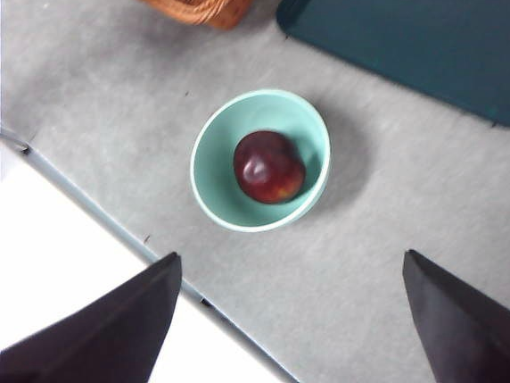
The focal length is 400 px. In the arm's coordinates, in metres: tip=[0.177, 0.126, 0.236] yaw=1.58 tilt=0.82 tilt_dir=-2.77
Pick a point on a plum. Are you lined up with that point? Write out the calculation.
Plum: at (268, 166)
Going straight down, the gripper lands at: (388, 304)
Gap right in the image ≈ -0.076 m
Gap up in the image ≈ 0.100 m
Image right, in the arm's axes = (cos(yaw), sin(yaw)) = (cos(1.58), sin(1.58)) = (-0.009, 1.000)
Image up, in the arm's axes = (-sin(yaw), cos(yaw)) = (-1.000, -0.009)
Move = gap right × image right + gap up × image up = -0.076 × (-0.009, 1.000) + 0.100 × (-1.000, -0.009) = (-0.099, -0.077) m
Target = tip + move = (0.177, 0.126) + (-0.099, -0.077) = (0.078, 0.049) m
Length of the move = √((-0.099)² + (-0.077)²) = 0.125 m
Lined up (within 0.02 m)? 0.125 ≥ 0.02, so no
